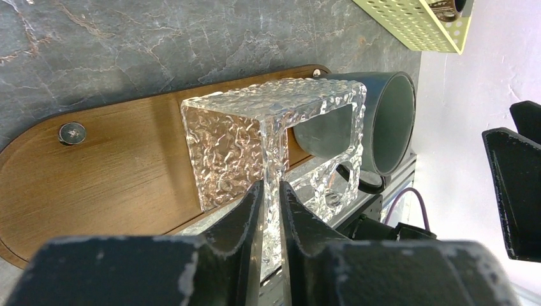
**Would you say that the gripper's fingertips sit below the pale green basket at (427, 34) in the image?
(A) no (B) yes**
B

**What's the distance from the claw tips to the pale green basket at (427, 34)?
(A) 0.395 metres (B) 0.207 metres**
A

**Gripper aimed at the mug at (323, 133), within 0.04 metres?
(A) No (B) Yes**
A

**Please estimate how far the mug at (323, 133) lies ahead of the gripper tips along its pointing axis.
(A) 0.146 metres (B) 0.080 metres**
B

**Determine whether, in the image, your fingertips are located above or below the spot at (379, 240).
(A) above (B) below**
A

